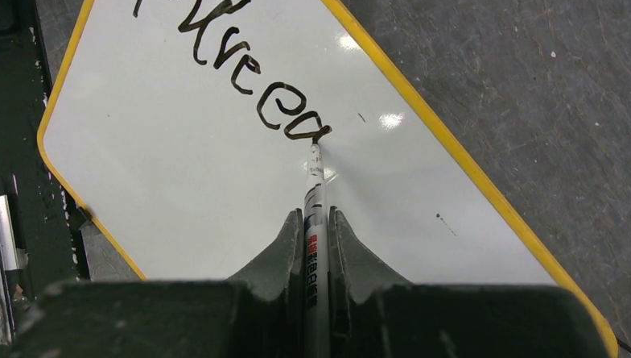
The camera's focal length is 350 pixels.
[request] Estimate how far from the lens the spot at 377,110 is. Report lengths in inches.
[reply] 6.8in.
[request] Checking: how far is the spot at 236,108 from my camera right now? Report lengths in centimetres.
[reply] 20.5cm.
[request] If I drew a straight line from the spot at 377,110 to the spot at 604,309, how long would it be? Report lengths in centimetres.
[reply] 40.2cm.
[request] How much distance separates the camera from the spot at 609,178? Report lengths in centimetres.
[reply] 40.2cm.
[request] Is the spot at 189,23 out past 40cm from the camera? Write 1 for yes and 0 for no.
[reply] 0
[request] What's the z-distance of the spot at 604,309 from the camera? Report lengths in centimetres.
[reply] 38.0cm.
